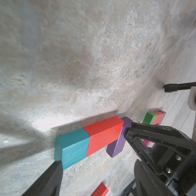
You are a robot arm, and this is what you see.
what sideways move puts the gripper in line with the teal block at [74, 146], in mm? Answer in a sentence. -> The TCP must translate sideways to align with the teal block at [74, 146], by 22 millimetres left.
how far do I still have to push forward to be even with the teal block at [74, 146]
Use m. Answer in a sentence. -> Ignoring sideways offset, the teal block at [74, 146] is ahead of the fingertips along the tool axis by 0.010 metres.
